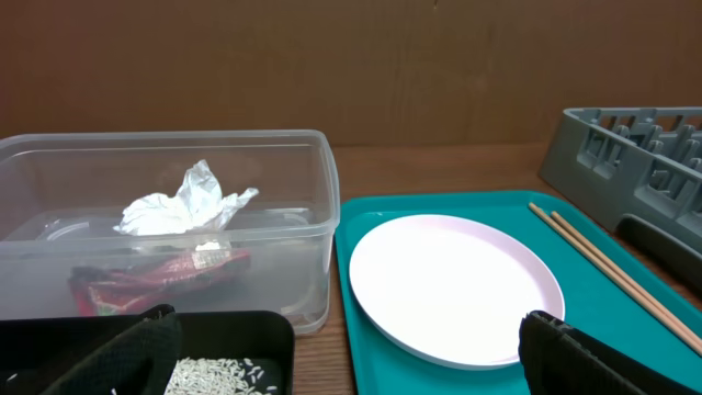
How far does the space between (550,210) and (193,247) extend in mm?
426

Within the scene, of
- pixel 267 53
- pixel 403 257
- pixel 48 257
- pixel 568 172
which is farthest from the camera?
pixel 267 53

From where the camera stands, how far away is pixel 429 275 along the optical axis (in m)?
0.347

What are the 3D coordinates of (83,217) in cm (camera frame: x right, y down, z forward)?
(-30.2, 2.1, 39.6)

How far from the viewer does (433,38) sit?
55.2 centimetres

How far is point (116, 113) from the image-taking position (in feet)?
1.843

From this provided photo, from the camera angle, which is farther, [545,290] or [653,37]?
[653,37]

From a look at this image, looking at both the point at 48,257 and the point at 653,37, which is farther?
the point at 653,37

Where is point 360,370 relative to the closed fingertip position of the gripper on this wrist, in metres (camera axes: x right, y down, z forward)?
(0.007, 0.088, 0.157)

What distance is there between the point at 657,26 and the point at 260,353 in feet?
2.534

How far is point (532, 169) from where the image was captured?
1.891 ft

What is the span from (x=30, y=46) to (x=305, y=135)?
45.5cm

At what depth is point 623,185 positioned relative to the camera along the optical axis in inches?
16.46

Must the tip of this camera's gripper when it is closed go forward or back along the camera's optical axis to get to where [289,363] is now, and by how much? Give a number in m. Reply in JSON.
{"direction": "forward", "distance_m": 0.148}

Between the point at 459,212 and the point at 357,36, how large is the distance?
0.305 meters

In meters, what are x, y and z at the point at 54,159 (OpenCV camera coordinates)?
(-0.307, -0.040, 0.362)

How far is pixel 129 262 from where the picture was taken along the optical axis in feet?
0.769

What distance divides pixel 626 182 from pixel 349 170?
356 millimetres

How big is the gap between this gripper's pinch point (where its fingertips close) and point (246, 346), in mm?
197

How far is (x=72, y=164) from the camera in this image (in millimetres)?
369

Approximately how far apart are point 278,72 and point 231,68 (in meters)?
0.070

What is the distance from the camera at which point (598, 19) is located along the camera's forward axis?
1.865ft

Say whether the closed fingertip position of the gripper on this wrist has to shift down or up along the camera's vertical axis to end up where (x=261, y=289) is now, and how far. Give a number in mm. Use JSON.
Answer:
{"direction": "down", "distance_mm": 32}

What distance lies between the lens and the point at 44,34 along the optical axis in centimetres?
49.8

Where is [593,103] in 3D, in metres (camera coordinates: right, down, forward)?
(0.440, -0.173, 0.642)

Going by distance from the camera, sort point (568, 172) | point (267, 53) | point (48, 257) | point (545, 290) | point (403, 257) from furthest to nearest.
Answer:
point (267, 53), point (568, 172), point (403, 257), point (545, 290), point (48, 257)

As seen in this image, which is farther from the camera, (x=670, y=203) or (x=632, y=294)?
(x=670, y=203)
